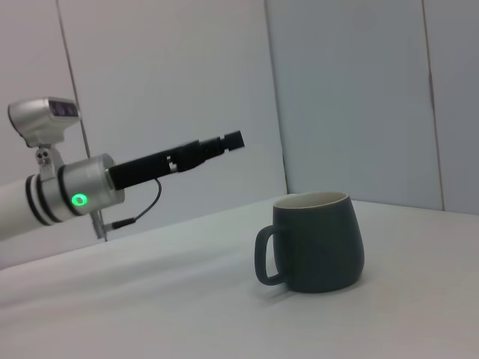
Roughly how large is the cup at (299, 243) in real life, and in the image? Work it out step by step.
Actual size ≈ 11.2 cm
Opposite edges: (255, 248), (361, 238)
Size in pixels = √((361 - 255)² + (248 - 238)²) = 106 px
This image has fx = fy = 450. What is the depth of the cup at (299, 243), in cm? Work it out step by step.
Distance = focal length × actual size / size in pixels = 450 × 11.2 / 106 = 47.5 cm
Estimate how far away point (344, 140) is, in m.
0.839
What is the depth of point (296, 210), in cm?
46.0
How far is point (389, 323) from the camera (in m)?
0.375
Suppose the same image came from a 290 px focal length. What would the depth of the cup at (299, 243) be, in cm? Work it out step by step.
Distance = focal length × actual size / size in pixels = 290 × 11.2 / 106 = 30.6 cm
